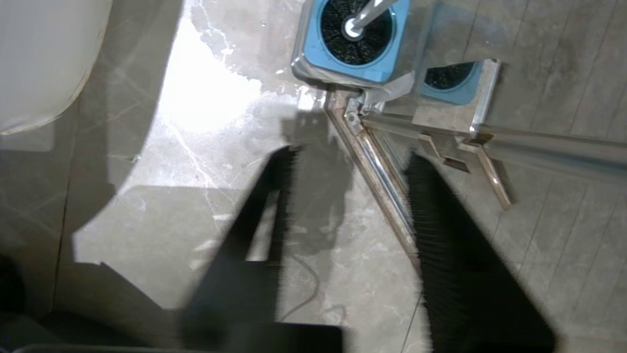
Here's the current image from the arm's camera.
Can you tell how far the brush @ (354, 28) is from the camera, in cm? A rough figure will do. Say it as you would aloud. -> thirty-six centimetres
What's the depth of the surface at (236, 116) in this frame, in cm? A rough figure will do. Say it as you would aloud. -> fifty-four centimetres
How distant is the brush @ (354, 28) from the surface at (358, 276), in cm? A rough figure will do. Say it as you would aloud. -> forty-two centimetres
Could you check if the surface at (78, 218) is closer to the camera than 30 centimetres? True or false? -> false
